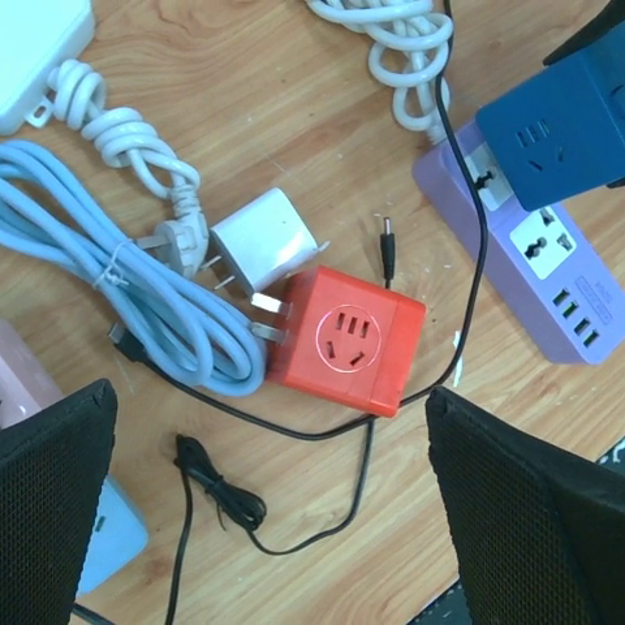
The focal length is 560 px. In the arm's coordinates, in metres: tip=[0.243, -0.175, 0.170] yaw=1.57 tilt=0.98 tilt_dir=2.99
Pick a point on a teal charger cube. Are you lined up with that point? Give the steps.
Teal charger cube: at (583, 123)
Spot straight below the gripper: (214, 378)
Error right in the image: about 0.152 m
Error up in the image: about 0.116 m
Image right, in the arm's axes = (cos(yaw), sin(yaw)) = (cos(1.57), sin(1.57)) = (0.001, 1.000)
Image up, in the arm's axes = (-sin(yaw), cos(yaw)) = (-1.000, 0.001)
Move = error right * image right + error up * image up = 0.152 * (0.001, 1.000) + 0.116 * (-1.000, 0.001) = (-0.116, 0.152) m
Goal = tip + move = (0.243, -0.175) + (-0.116, 0.152) = (0.127, -0.023) m
Length of the move = sqrt((-0.116)^2 + 0.152^2) = 0.191 m
Lined up (within 0.02 m)? 0.191 >= 0.02, so no
